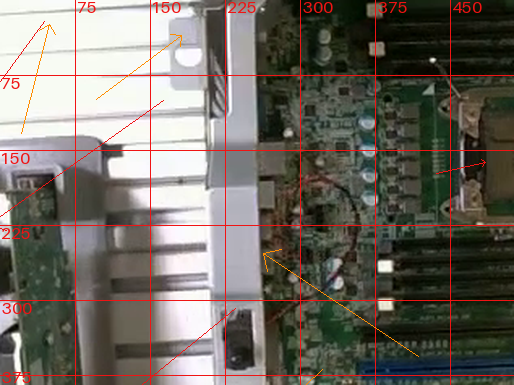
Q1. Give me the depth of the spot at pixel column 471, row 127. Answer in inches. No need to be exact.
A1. roughly 14 in

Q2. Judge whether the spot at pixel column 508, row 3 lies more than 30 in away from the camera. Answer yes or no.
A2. no

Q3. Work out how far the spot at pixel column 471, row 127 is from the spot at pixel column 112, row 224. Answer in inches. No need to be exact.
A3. roughly 8 in

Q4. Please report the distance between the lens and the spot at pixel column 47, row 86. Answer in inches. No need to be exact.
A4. roughly 15 in

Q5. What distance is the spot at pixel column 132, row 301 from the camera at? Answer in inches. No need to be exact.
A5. roughly 15 in

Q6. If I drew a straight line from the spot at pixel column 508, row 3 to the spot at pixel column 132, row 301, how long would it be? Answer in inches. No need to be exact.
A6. roughly 11 in

